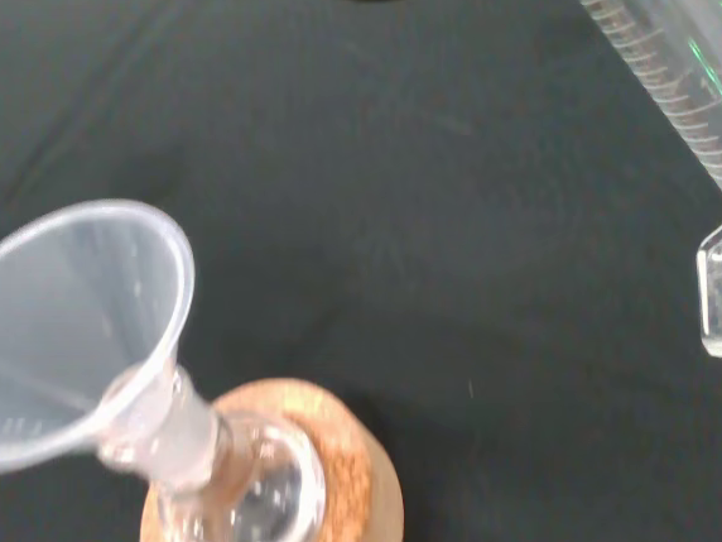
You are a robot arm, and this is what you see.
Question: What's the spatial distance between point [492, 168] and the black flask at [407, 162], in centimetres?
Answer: I can't see the black flask here.

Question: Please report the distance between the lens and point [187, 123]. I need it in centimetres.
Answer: around 42.1 cm

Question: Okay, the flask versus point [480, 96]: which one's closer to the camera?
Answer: the flask

